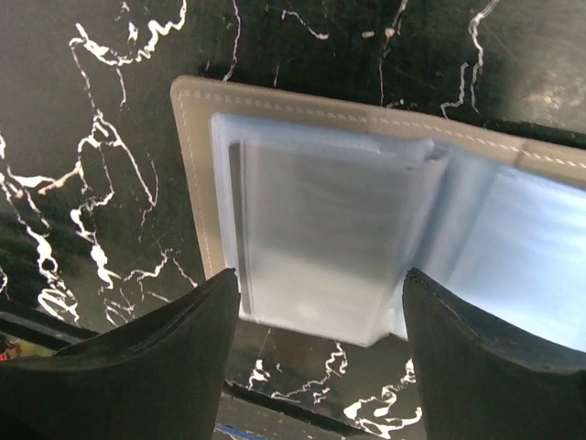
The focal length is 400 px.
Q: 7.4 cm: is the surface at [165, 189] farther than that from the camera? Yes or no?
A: yes
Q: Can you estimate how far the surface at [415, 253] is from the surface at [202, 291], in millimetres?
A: 71 mm
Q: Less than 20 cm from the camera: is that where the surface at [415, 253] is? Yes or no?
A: yes
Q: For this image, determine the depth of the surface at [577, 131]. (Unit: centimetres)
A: 10 cm
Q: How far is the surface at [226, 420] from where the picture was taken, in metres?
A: 0.33 m
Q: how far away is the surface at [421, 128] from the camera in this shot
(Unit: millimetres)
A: 109 mm
